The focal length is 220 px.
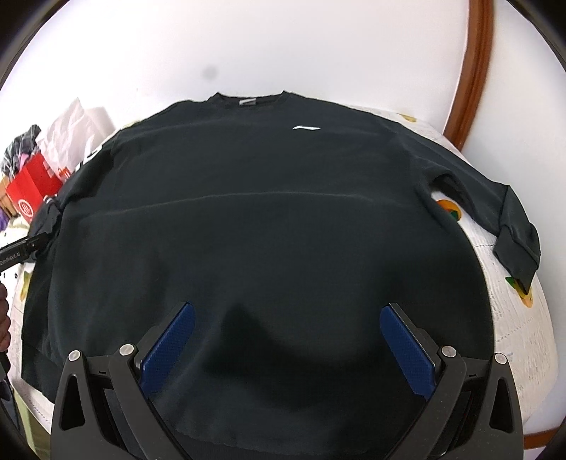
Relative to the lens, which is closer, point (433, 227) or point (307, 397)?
point (307, 397)

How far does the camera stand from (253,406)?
104mm

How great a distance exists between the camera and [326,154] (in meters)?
0.274

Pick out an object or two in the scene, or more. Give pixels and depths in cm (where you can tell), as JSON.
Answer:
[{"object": "small white logo", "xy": [306, 128], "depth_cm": 32.3}, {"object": "white printed cloth", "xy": [509, 318]}, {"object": "sweatshirt", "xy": [265, 230], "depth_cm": 17.9}, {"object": "white wall", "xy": [283, 46]}]

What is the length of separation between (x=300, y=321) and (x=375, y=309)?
0.055 metres

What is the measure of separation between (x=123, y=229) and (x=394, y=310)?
24.2cm

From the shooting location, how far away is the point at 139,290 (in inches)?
5.78

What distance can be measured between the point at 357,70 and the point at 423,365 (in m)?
0.562

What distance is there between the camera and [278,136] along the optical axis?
295mm

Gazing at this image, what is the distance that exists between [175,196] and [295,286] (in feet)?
0.557

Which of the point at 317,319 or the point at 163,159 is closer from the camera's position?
the point at 317,319

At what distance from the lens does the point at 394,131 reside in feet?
1.083

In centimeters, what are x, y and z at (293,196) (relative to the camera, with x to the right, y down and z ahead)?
(0.7, -4.1, 19.9)

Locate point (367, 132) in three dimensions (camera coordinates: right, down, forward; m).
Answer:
(0.140, -0.186, 0.326)

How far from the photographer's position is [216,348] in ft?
0.410

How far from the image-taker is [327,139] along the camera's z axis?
298 millimetres

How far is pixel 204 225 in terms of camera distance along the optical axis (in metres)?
0.179
